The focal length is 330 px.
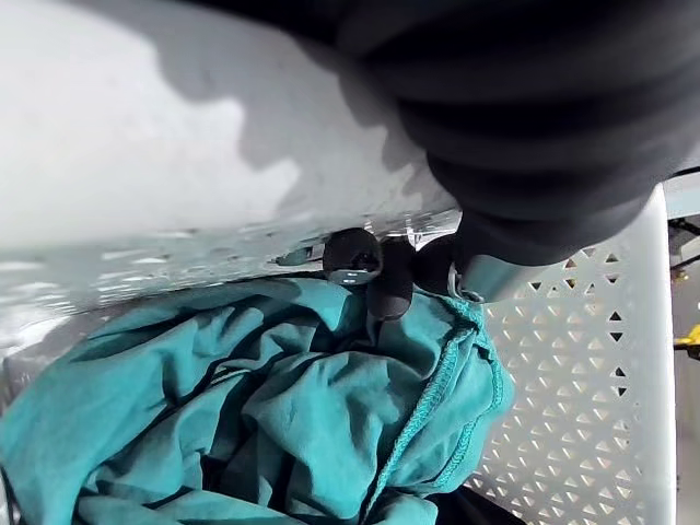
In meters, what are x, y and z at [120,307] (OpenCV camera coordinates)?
(-0.095, 0.013, 0.133)

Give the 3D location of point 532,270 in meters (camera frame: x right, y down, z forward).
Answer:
(0.040, -0.001, 0.077)

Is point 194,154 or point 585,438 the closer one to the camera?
point 194,154

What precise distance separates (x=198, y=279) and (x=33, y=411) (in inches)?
2.84

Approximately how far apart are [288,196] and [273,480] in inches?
4.63

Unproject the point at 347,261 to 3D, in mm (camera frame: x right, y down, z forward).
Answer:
(-3, -3, 88)

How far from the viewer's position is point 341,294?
0.137 m

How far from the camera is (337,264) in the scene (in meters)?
0.090

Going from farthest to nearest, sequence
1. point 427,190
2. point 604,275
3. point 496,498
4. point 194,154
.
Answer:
point 496,498 > point 604,275 > point 427,190 > point 194,154

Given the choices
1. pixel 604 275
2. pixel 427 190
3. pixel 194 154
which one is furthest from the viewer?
pixel 604 275

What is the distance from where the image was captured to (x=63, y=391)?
112 millimetres

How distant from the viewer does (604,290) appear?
17.0cm

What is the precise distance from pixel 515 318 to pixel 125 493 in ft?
0.668

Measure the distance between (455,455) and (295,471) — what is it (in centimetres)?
7.1

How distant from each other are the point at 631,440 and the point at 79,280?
0.815 ft

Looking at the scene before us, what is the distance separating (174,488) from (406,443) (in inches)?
3.36

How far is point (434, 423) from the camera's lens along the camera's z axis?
137mm

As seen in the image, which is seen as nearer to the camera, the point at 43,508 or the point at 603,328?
the point at 43,508

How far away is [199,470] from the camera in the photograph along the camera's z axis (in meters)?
0.124

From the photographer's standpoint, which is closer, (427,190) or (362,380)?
(427,190)

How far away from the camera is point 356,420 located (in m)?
0.130

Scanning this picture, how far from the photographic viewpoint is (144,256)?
0.215 ft

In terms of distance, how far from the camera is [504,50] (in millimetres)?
40
